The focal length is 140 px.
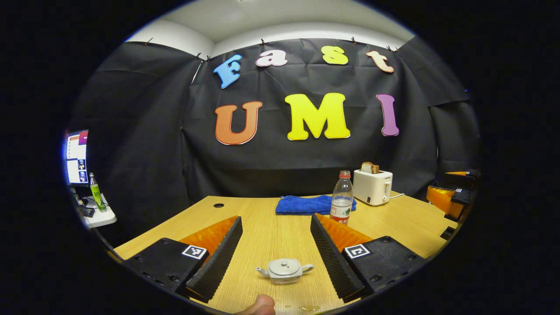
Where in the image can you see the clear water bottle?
(342, 199)

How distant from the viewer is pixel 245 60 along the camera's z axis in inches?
31.09

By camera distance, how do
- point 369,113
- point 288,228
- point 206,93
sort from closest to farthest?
point 288,228 < point 369,113 < point 206,93

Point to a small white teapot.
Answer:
[284, 270]

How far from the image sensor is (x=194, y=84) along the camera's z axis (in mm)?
782

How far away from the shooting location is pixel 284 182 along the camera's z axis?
2.374ft

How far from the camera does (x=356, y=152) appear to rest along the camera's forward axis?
66.5 cm

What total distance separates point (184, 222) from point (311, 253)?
1.464ft

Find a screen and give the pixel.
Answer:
(76, 158)

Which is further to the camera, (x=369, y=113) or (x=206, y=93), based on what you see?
(x=206, y=93)

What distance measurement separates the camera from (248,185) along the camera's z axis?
745mm

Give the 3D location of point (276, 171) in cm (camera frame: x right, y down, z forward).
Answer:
(-1.0, 7.2, 72.1)

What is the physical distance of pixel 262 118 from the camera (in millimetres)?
742

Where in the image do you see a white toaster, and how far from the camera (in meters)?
[372,187], 0.479 meters

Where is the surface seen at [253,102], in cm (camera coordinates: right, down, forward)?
(-15.0, -38.9, 76.2)

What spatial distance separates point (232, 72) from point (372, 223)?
1.254 meters

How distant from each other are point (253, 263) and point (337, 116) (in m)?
0.794

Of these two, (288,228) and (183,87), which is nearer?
(288,228)

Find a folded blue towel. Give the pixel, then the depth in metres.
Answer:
[306,204], 0.543 metres

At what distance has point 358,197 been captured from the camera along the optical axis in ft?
1.911

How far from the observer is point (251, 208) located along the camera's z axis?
58.9cm

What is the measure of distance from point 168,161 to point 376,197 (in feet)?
3.594

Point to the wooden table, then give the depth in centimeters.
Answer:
(271, 236), 36.4 centimeters
